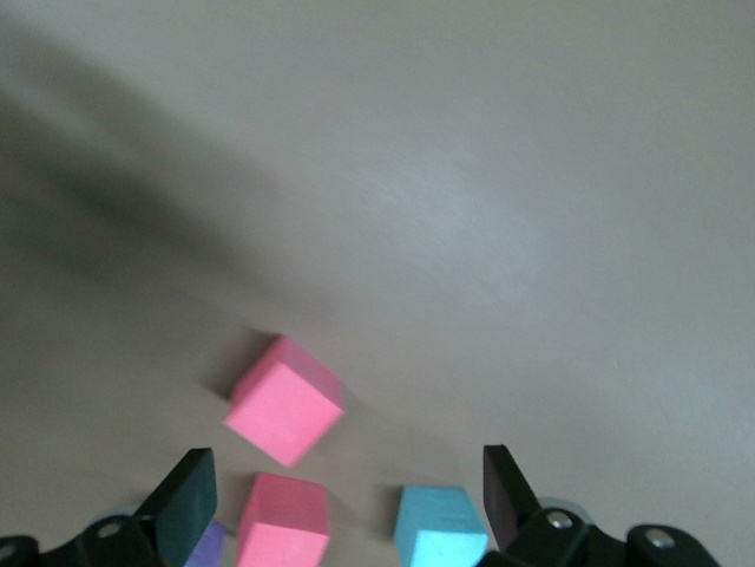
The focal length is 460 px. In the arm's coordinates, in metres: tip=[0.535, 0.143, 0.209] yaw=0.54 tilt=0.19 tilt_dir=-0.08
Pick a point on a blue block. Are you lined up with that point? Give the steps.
Blue block: at (441, 532)
Spot straight below the gripper: (323, 302)
Offset right in the picture ≈ 0.085 m
Offset up in the picture ≈ -0.181 m
Picture right, in the arm's axes = (cos(yaw), sin(yaw)) = (cos(0.54), sin(0.54)) = (0.858, 0.514)
Picture up, in the arm's axes = (-sin(yaw), cos(yaw)) = (-0.514, 0.858)
Move = offset right × picture right + offset up × picture up = 0.085 × (0.858, 0.514) + (-0.181) × (-0.514, 0.858) = (0.166, -0.112) m
New position = tip + move = (0.535, 0.143) + (0.166, -0.112) = (0.701, 0.031) m
Distance to move = √(0.166² + (-0.112)²) = 0.200 m
Lined up (within 0.02 m)? 0.200 ≥ 0.02, so no
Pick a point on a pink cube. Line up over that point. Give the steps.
Pink cube: at (287, 402)
Spot straight below the gripper: (323, 302)
Offset right in the picture ≈ -0.031 m
Offset up in the picture ≈ -0.053 m
Picture right, in the arm's axes = (cos(yaw), sin(yaw)) = (cos(0.54), sin(0.54)) = (0.858, 0.514)
Picture up, in the arm's axes = (-sin(yaw), cos(yaw)) = (-0.514, 0.858)
Move = offset right × picture right + offset up × picture up = -0.031 × (0.858, 0.514) + (-0.053) × (-0.514, 0.858) = (0.001, -0.061) m
New position = tip + move = (0.535, 0.143) + (0.001, -0.061) = (0.536, 0.082) m
Distance to move = √(0.001² + (-0.061)²) = 0.061 m
Lined up to begin with (within 0.02 m)? 0.061 ≥ 0.02, so no
